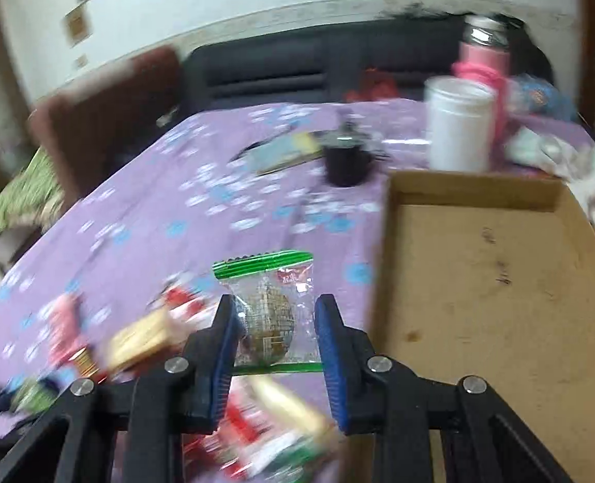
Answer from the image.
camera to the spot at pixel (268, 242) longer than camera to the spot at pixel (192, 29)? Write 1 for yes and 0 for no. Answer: 0
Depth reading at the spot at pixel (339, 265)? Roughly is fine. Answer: Looking through the camera, the spot at pixel (339, 265) is about 28 cm away.
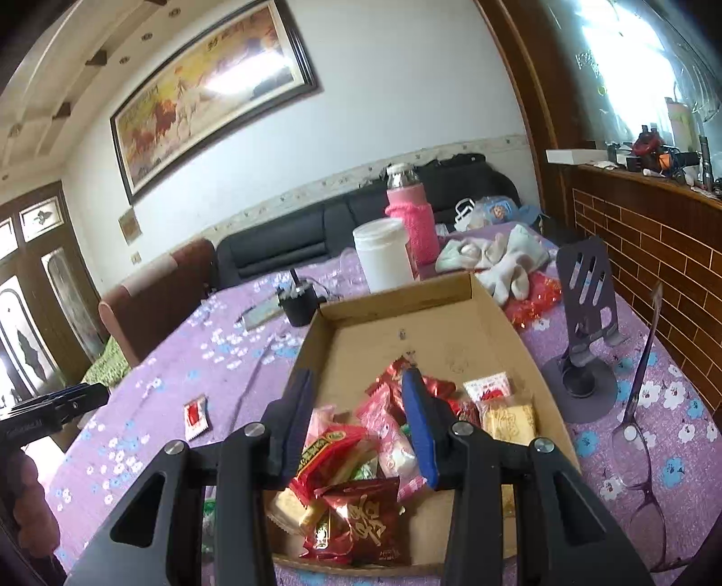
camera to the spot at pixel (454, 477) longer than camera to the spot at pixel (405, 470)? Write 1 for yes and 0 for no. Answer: 0
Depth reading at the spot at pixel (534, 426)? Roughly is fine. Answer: Looking through the camera, the spot at pixel (534, 426) is about 15 cm away.
